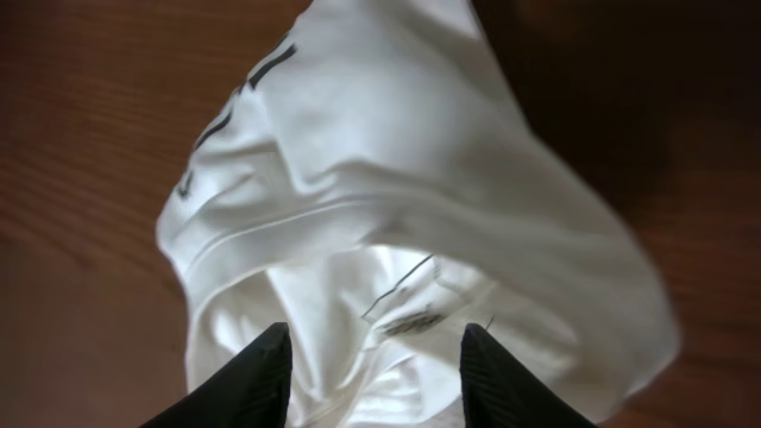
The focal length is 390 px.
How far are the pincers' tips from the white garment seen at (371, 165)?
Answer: approx 7.0 centimetres
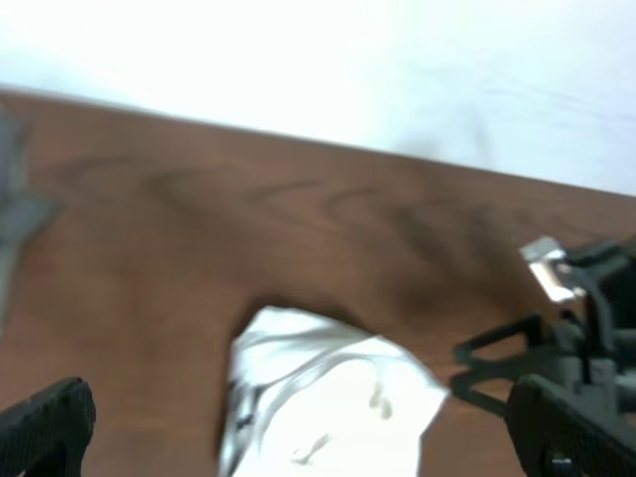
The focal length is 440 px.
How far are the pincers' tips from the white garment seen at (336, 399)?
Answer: approx 29.7 centimetres
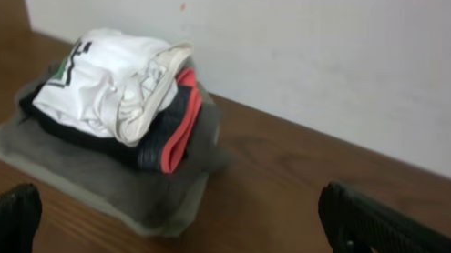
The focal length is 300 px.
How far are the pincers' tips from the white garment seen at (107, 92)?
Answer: approx 34.6 centimetres
